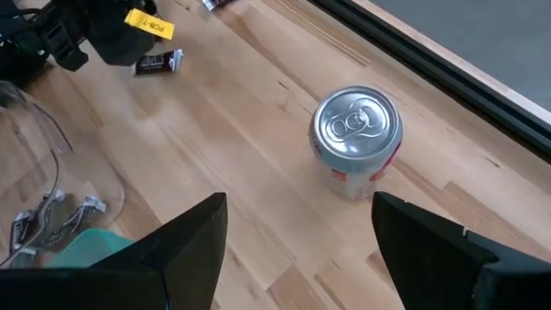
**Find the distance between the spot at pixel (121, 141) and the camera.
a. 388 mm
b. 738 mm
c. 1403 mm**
a. 388 mm

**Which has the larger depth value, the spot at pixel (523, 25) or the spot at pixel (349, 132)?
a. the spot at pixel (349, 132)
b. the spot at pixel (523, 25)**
b. the spot at pixel (523, 25)

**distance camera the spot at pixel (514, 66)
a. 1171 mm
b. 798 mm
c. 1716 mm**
a. 1171 mm

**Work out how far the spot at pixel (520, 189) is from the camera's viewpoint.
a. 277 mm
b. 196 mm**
a. 277 mm

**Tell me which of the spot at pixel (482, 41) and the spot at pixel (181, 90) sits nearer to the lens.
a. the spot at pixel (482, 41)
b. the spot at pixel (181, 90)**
b. the spot at pixel (181, 90)

